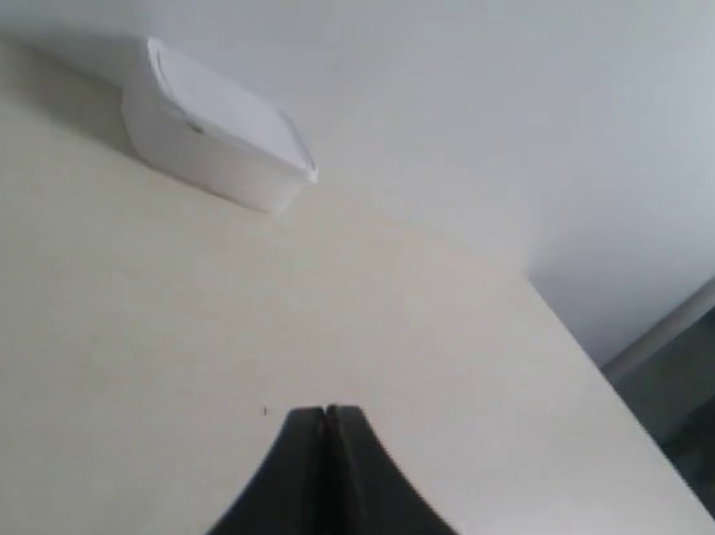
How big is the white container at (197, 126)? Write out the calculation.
Actual size ~ 19.6 cm
Edge pixels: (124, 86), (304, 186)
Size in the image = sqrt((304 - 124)**2 + (186 - 86)**2) = 206 px
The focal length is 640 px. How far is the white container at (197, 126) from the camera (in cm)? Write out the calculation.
Distance = focal length * actual size / size in the image = 640 * 19.6 / 206 = 60.9 cm
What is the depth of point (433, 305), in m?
0.78
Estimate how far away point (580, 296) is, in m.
1.20
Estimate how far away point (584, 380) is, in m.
0.93
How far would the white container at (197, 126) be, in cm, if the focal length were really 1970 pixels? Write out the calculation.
Distance = focal length * actual size / size in the image = 1970 * 19.6 / 206 = 187.4 cm
